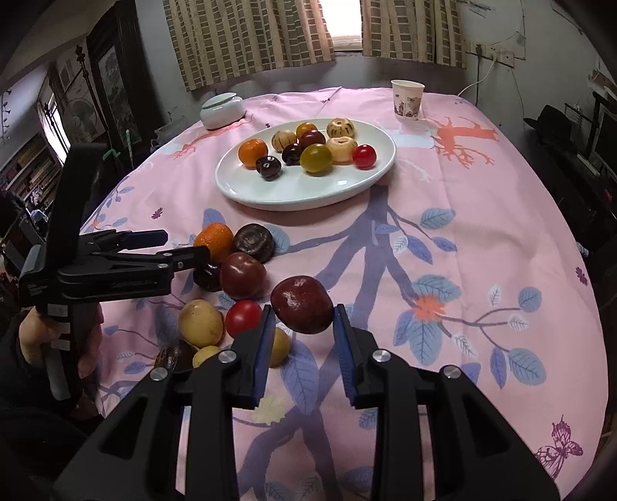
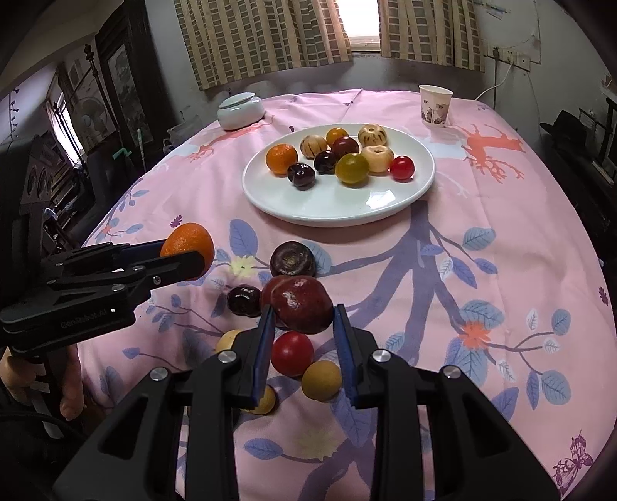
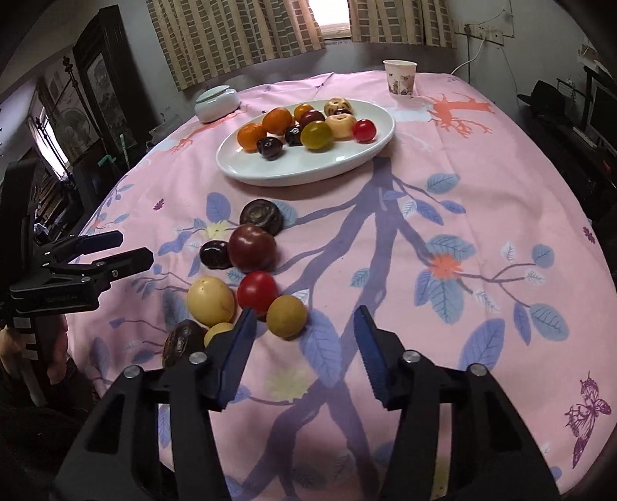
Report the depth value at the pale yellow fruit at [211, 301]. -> Its depth is about 160 mm.
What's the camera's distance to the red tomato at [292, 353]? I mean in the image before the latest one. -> That's 149 mm.
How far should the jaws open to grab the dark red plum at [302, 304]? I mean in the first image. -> Just about 28 mm.
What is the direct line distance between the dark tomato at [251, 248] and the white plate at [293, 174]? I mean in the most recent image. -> Straight line: 90 mm.
